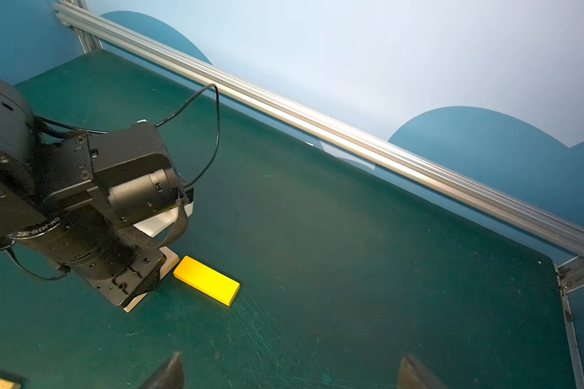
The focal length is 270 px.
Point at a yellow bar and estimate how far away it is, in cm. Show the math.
Position in the image: (193, 271)
Opposite edges: (178, 265), (235, 295)
Apparent size = sqrt((235 - 178)^2 + (295 - 265)^2) = 64 px
True size: about 9.4 cm
Distance = focal length * true size / apparent size = 270 * 9.4 / 64 = 39.7 cm
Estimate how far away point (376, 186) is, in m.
0.58
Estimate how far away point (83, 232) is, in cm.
22.2
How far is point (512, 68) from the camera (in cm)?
37.6
